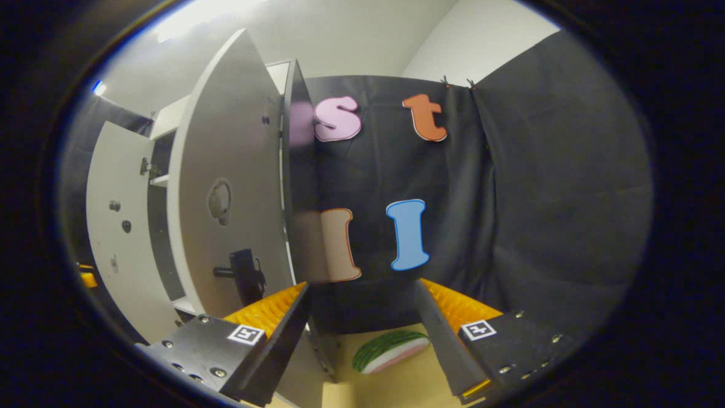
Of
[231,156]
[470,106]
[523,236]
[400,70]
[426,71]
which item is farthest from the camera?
[400,70]

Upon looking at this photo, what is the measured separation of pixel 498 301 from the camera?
695 millimetres

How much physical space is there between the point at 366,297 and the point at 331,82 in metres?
1.089

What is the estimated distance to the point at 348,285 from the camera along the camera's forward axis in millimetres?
715

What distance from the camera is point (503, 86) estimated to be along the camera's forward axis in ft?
1.984

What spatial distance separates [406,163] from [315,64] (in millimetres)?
2015

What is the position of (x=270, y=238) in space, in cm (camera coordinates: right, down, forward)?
(-14.2, 6.1, 27.8)

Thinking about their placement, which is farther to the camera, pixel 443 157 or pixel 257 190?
pixel 443 157

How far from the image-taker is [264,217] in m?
0.268

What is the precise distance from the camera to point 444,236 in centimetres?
75.9

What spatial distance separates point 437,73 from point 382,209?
1.468m

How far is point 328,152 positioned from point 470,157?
0.624 m

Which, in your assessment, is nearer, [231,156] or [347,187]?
[231,156]

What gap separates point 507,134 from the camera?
2.183 feet

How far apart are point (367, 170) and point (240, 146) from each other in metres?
0.561

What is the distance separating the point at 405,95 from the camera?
78.9 centimetres

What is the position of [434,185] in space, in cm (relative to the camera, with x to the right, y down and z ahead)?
(29.6, -8.7, 76.7)

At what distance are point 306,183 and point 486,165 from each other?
804 mm

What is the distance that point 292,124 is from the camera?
0.380 m

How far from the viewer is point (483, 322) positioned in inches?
2.65

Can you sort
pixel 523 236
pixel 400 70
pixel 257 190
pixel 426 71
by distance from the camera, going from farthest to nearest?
pixel 400 70
pixel 426 71
pixel 523 236
pixel 257 190

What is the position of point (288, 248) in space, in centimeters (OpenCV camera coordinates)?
(-13.7, 9.3, 34.0)

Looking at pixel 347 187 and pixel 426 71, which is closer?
pixel 347 187
